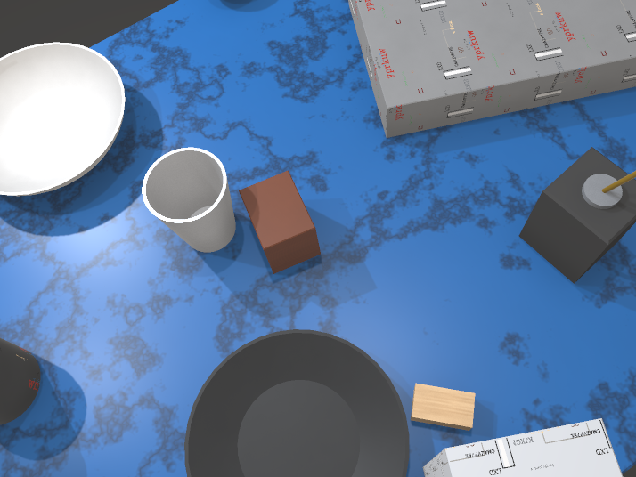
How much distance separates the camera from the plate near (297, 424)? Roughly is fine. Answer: 507 mm.
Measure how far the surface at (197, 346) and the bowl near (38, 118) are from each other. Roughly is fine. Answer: 320 mm.
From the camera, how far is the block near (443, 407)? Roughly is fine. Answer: 488 mm.
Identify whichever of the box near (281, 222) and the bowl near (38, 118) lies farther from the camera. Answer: The bowl.
